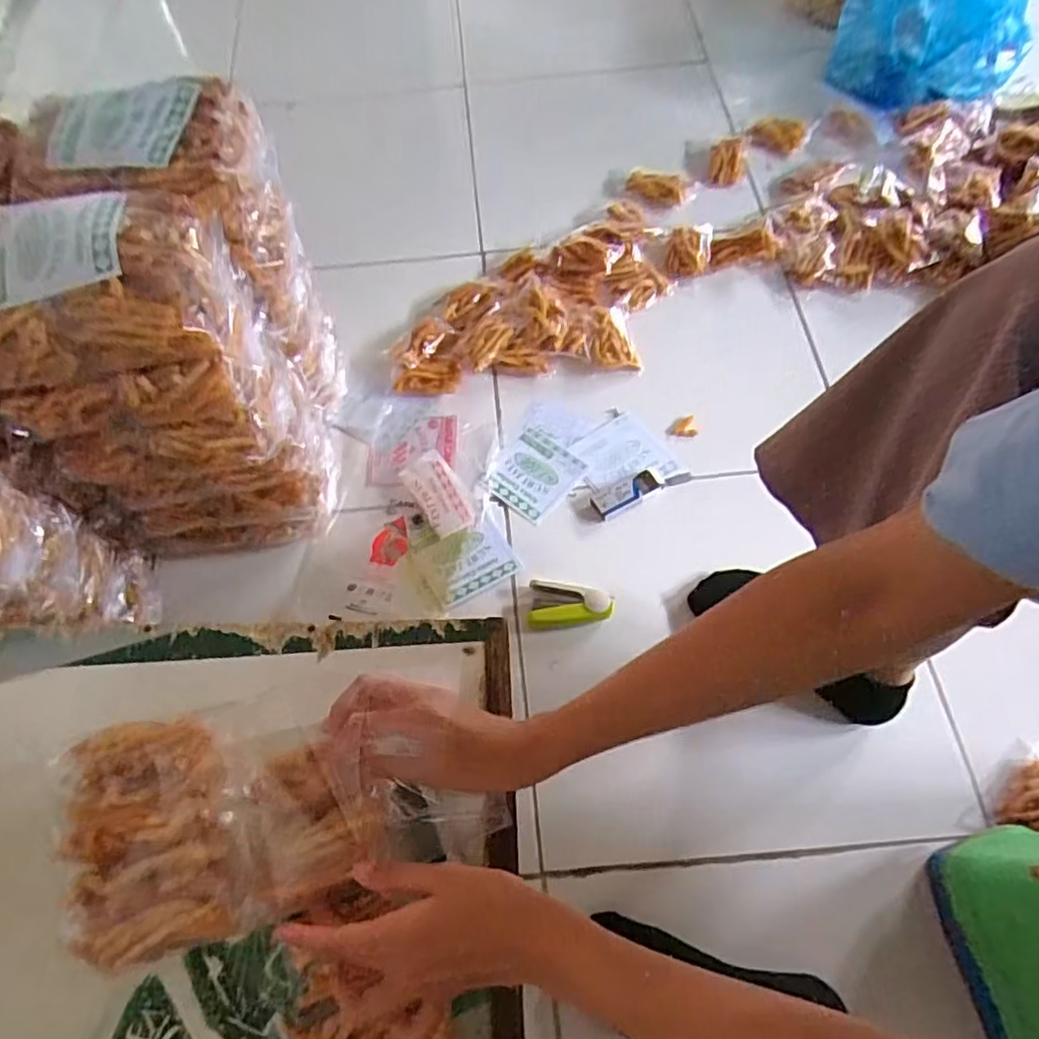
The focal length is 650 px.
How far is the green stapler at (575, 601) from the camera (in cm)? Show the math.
Opposite edges: (531, 603), (613, 607)
Physical span ≈ 8.4 cm
Apparent span = sqrt((613 - 531)^2 + (607 - 603)^2) = 82 px
Distance = focal length * physical span / apparent span = 650 * 8.4 / 82 = 66.6 cm
